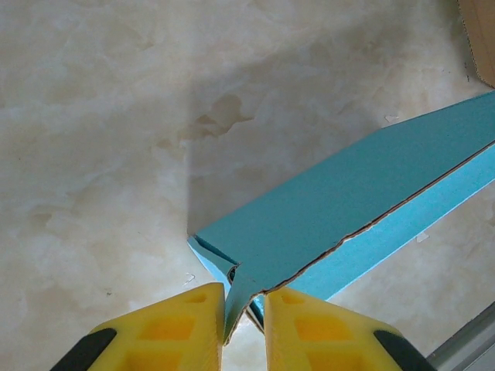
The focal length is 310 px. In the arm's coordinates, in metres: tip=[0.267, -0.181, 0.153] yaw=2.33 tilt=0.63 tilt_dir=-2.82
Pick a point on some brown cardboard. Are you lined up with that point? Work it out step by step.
Brown cardboard: at (482, 39)
Spot straight below the gripper: (187, 253)
Offset right in the image ≈ 0.269 m
Offset up in the image ≈ 0.200 m
Image right, in the arm's axes = (cos(yaw), sin(yaw)) = (cos(2.33), sin(2.33)) = (-0.688, 0.725)
Image up, in the arm's axes = (-sin(yaw), cos(yaw)) = (-0.725, -0.688)
Move = offset right × image right + offset up × image up = 0.269 × (-0.688, 0.725) + 0.200 × (-0.725, -0.688) = (-0.330, 0.057) m
Target = tip + move = (0.267, -0.181) + (-0.330, 0.057) = (-0.063, -0.124) m
Length of the move = √((-0.330)² + 0.057²) = 0.335 m
Lined up (within 0.02 m)? 0.335 ≥ 0.02, so no
